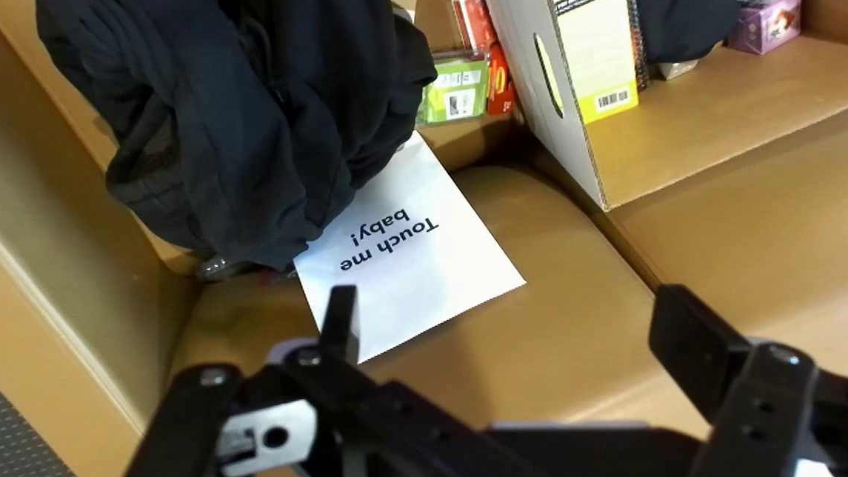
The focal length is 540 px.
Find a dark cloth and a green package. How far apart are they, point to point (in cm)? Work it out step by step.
Dark cloth: pixel (685, 22), depth ≈ 70.3 cm
Green package: pixel (458, 93), depth ≈ 73.3 cm
Gap across the image ≈ 30.3 cm
Depth gap = 73.3 − 70.3 = 3.0 cm
Straight-line distance = √(gap across the image² + depth gap²) = √(30.3² + 3.0²) = 30.4 cm
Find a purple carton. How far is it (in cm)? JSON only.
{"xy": [767, 24], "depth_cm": 69.8}
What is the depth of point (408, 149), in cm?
74.2
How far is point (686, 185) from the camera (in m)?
0.63
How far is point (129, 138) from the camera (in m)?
0.61
